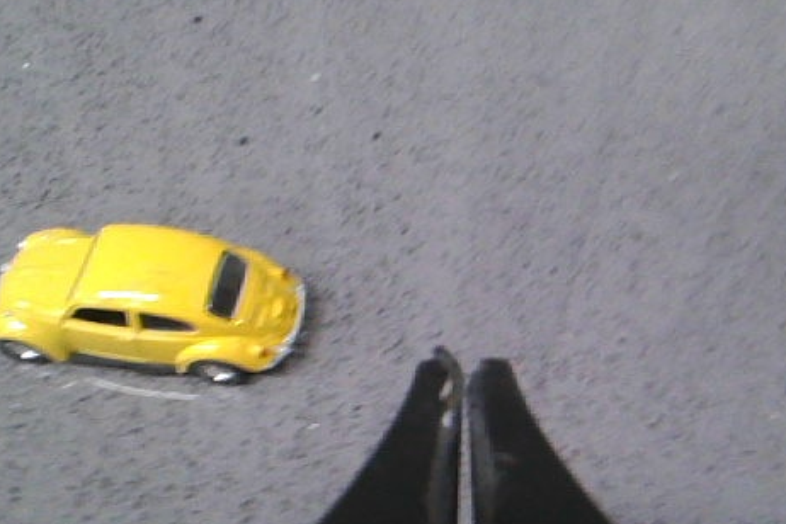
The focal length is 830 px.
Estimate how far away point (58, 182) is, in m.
0.353
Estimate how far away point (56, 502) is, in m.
0.270
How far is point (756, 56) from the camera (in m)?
0.435
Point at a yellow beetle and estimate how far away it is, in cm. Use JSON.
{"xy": [198, 303], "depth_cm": 28.0}
